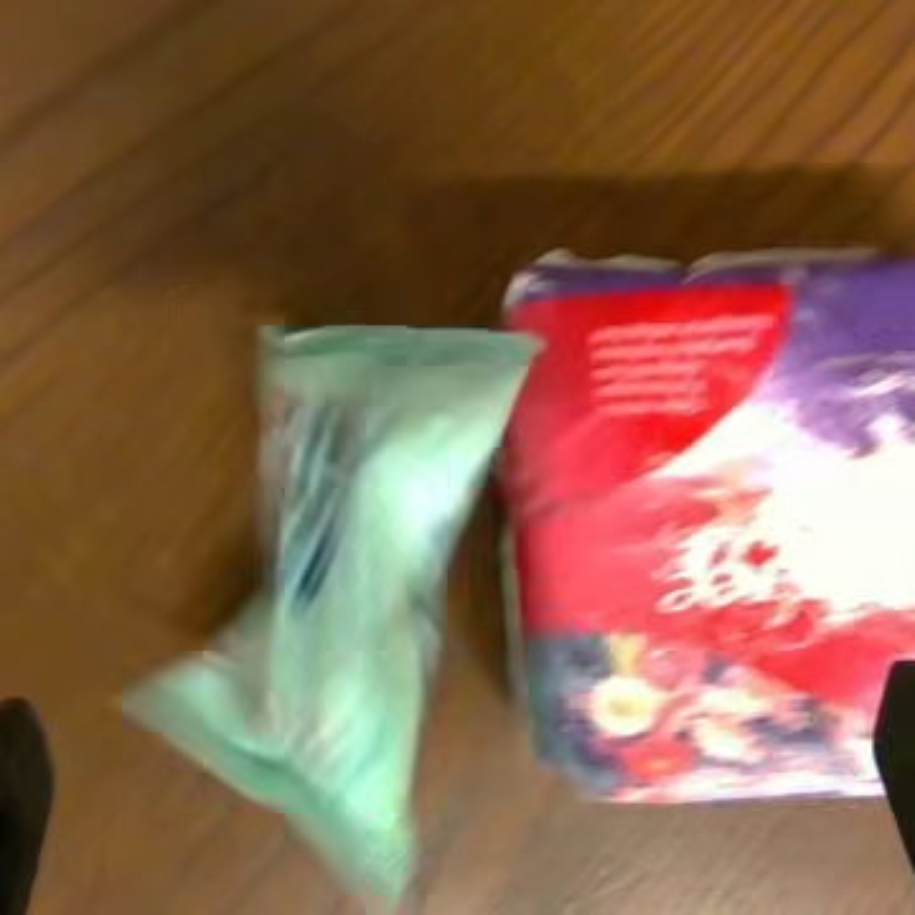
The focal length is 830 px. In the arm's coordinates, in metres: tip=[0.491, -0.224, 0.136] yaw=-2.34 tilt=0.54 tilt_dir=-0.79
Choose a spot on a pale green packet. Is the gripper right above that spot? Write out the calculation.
Pale green packet: at (349, 573)
Spot straight below the gripper: (436, 630)
Offset right in the picture ≈ -0.019 m
Offset up in the picture ≈ 0.018 m
Picture right, in the arm's axes = (cos(yaw), sin(yaw)) = (cos(-2.34), sin(-2.34)) = (-0.696, -0.718)
Picture up, in the arm's axes = (-sin(yaw), cos(yaw)) = (0.718, -0.696)
Move = offset right × picture right + offset up × picture up = -0.019 × (-0.696, -0.718) + 0.018 × (0.718, -0.696) = (0.026, 0.001) m
Goal = tip + move = (0.491, -0.224) + (0.026, 0.001) = (0.517, -0.223) m
Distance to move = √(0.026² + 0.001²) = 0.026 m
Lined up (within 0.02 m)? 0.026 ≥ 0.02, so no
